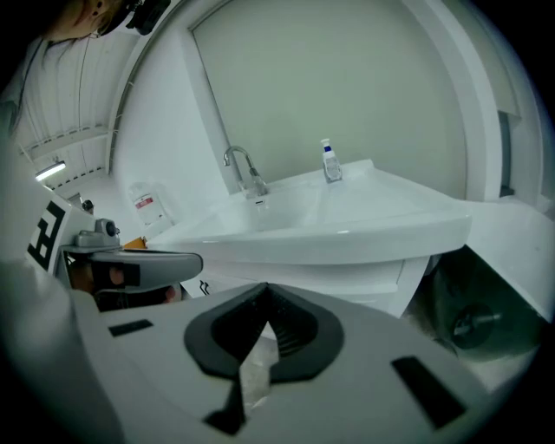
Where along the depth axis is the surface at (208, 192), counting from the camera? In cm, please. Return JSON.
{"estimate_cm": 86.2}
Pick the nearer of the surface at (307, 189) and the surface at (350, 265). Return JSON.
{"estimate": "surface at (350, 265)"}
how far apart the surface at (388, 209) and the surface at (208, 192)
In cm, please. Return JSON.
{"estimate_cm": 95.9}
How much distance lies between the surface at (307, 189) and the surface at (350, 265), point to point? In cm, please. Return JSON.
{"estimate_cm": 38.9}
